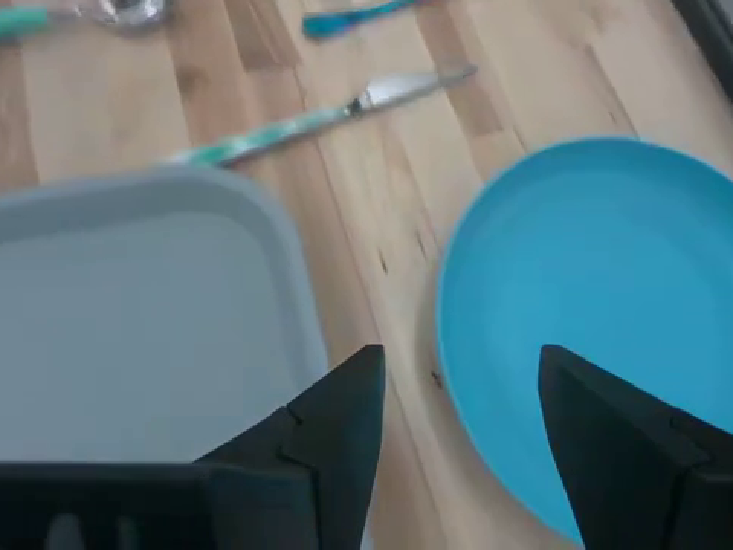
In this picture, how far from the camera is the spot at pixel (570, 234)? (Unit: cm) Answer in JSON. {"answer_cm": 31.7}
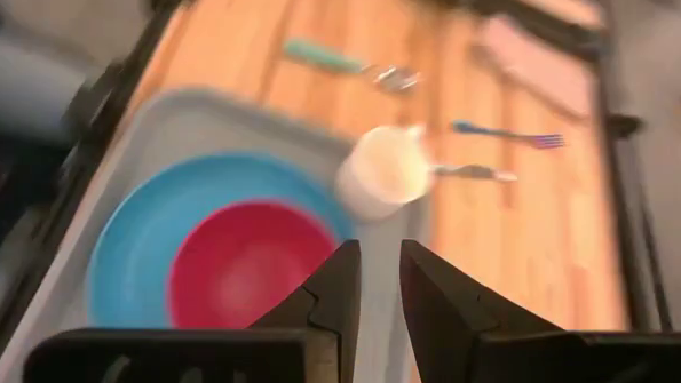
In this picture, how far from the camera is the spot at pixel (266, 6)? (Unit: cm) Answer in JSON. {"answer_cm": 52.7}
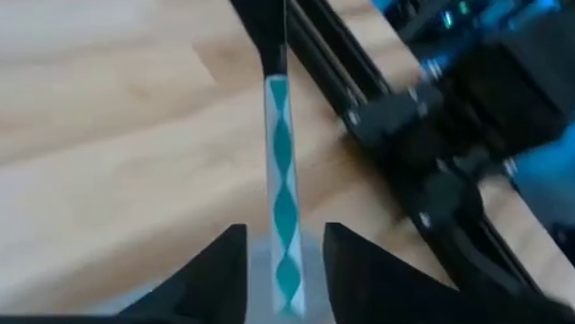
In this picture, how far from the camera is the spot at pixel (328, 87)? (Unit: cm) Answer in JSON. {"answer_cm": 39.5}
